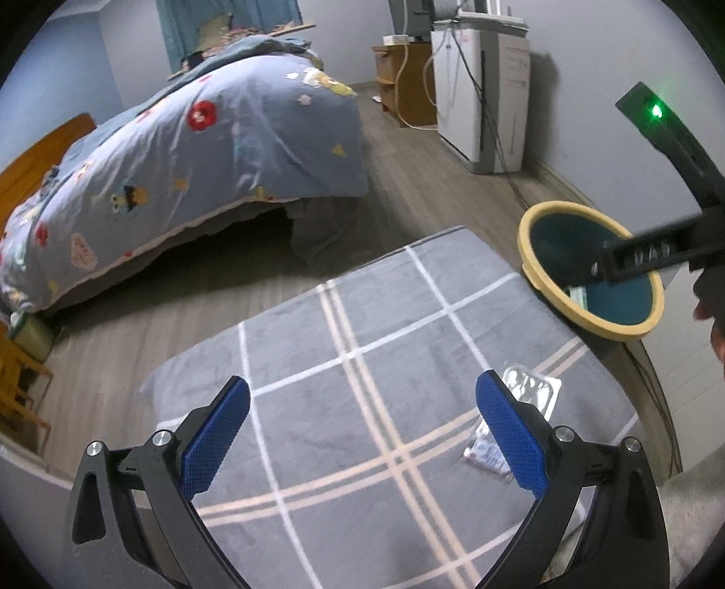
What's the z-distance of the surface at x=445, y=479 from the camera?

roughly 20.6 cm

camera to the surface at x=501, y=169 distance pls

roughly 92.9 cm

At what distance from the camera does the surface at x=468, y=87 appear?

roughly 72.7 cm

